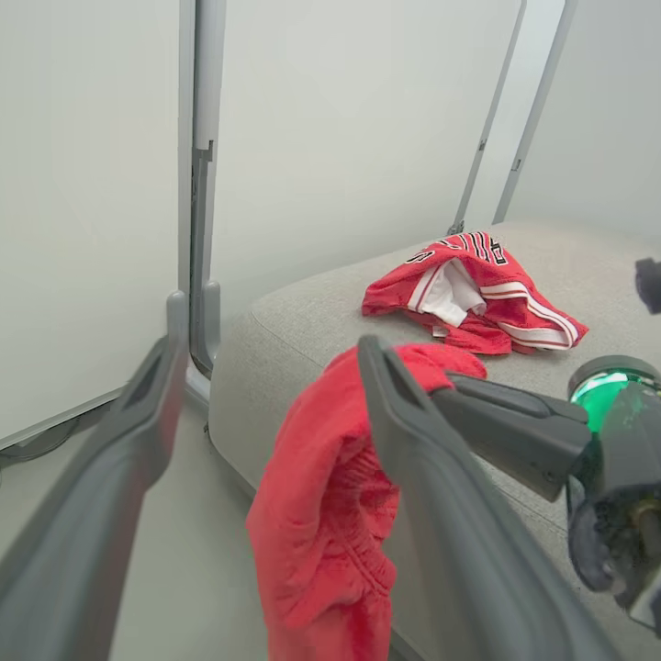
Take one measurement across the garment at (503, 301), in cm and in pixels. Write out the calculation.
Real size ≈ 21.1 cm
Endpoints: (400, 265), (587, 330)
Size in pixels = √((587 − 400)² + (330 − 265)²) = 198 px
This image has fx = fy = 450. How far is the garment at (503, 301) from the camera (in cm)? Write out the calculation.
Distance = focal length × real size ÷ size in pixels = 450 × 21.1 ÷ 198 = 48.0 cm
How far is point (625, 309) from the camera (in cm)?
62.8
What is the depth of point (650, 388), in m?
0.161
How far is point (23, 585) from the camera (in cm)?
5.4
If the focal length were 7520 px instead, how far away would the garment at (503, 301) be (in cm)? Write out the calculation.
Distance = focal length × real size ÷ size in pixels = 7520 × 21.1 ÷ 198 = 801.4 cm
